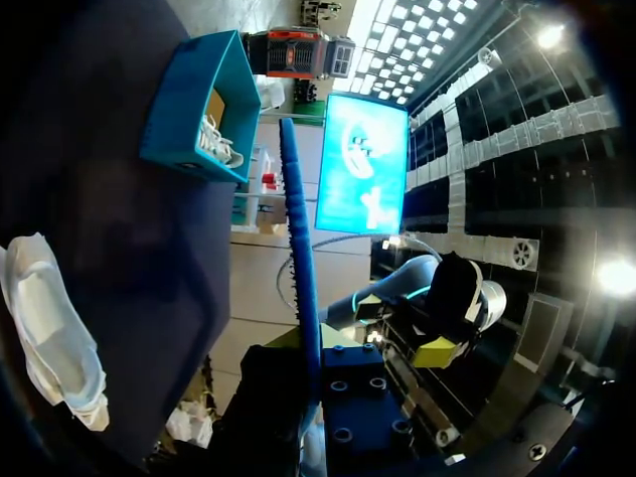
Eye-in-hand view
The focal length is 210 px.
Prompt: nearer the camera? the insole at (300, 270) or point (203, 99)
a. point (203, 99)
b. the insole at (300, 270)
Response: b.

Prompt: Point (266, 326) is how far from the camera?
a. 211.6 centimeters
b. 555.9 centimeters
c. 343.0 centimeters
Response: a.

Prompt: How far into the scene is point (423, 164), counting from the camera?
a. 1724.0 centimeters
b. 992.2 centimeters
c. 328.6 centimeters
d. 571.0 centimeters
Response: d.

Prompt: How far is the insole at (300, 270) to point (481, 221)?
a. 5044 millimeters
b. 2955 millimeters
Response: a.

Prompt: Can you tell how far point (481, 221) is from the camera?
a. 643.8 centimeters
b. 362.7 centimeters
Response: b.

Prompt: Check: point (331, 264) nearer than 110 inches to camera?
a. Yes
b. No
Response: a.

